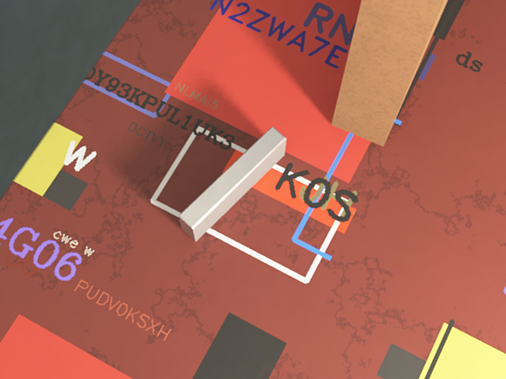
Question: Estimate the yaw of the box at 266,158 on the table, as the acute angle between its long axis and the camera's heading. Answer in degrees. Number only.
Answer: 43

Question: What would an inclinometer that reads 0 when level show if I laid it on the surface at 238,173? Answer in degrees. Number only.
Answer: 0

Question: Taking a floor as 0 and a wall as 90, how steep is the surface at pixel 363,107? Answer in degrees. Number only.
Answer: 90

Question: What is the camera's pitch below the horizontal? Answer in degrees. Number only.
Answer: 69

